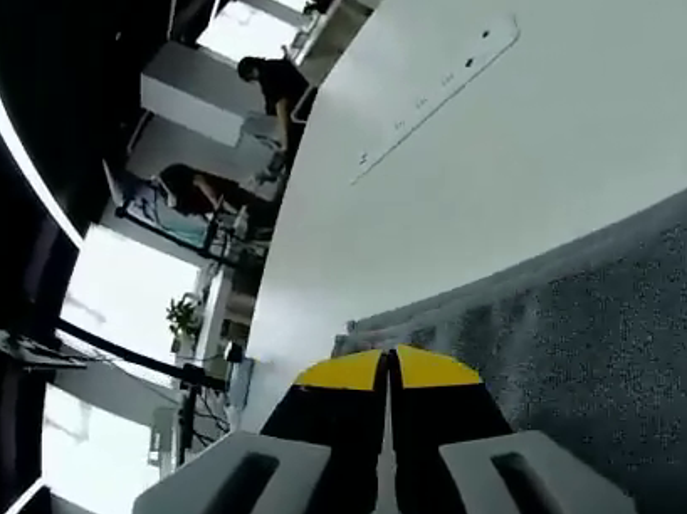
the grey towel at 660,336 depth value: 92 millimetres
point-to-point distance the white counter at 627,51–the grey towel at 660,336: 152 millimetres
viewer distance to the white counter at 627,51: 122 millimetres
